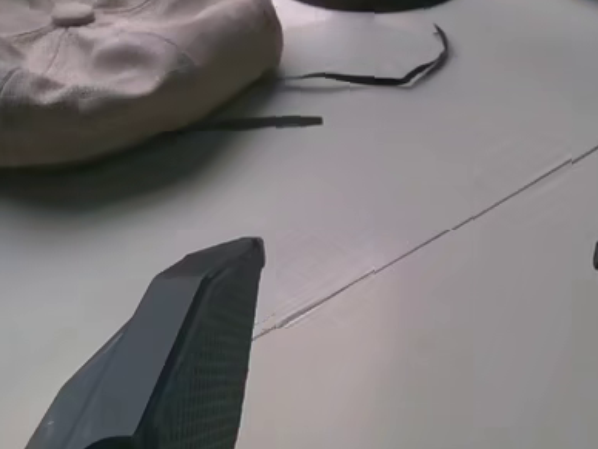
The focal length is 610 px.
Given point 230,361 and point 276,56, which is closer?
point 230,361

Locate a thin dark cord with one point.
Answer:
(384, 81)

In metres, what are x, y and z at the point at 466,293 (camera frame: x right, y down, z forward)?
(0.064, 0.027, 0.229)

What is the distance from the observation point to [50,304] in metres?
0.244

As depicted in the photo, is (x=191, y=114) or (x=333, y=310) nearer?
(x=333, y=310)

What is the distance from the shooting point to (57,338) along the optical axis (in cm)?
23.2

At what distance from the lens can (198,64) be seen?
30.0 cm

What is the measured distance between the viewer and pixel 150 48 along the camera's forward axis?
11.61 inches

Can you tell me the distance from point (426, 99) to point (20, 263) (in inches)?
8.33

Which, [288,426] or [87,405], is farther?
[288,426]

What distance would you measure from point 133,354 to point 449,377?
0.155 metres

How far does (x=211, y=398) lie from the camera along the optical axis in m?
0.077

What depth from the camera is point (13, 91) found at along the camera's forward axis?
0.900ft

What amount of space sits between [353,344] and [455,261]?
0.057 meters

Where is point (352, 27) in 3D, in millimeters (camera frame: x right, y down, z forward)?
(35, -130, 396)

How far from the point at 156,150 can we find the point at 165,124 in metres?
0.016

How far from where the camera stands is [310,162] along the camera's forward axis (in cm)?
29.4

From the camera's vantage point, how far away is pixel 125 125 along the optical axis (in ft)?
0.940
